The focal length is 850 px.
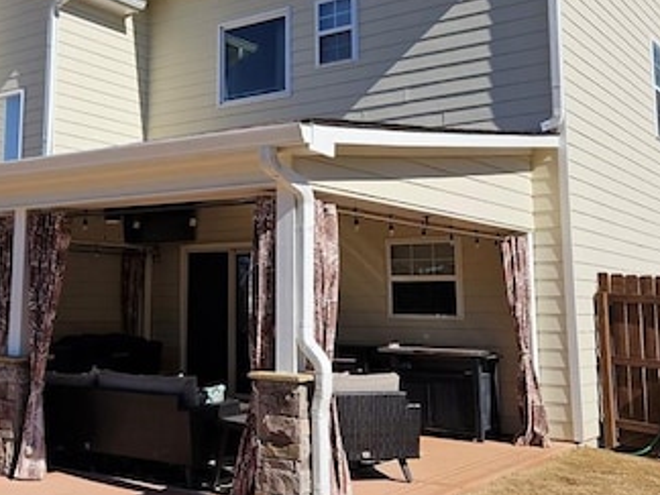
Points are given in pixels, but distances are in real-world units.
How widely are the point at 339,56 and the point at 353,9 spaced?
25.0 inches

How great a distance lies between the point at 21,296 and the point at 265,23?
234 inches

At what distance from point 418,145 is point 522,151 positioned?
269cm

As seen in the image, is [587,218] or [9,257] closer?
[9,257]

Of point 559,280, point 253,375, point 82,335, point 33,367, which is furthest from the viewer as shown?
point 82,335

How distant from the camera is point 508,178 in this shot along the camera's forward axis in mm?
9256

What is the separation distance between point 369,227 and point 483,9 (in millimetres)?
2975

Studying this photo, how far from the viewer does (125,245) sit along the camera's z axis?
1222 centimetres

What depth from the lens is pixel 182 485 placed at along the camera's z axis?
7.20 meters

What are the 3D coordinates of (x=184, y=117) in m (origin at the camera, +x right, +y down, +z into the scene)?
(-2.19, -1.96, 12.54)

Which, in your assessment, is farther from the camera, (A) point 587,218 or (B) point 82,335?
(B) point 82,335

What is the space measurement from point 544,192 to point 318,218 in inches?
172

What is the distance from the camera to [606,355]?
9.98m

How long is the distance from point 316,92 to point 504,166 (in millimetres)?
3194

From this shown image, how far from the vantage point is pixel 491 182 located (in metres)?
8.87

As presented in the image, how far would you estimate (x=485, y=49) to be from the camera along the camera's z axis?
10104mm

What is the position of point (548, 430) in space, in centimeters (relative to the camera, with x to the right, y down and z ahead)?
(229, 192, 971)

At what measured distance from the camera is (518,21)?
9908 mm

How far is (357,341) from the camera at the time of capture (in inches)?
432

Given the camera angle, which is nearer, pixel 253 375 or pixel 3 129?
pixel 253 375

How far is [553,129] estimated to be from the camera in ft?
31.3

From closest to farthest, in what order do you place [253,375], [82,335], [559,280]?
[253,375] → [559,280] → [82,335]

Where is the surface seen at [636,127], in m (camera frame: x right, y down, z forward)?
(4.10, -1.66, 12.05)
